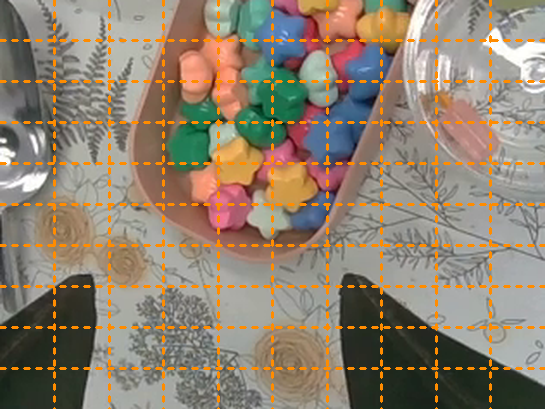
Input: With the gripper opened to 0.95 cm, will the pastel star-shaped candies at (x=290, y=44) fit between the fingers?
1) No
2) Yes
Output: 1
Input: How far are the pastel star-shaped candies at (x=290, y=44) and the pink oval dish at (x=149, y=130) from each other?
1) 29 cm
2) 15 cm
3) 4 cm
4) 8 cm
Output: 4
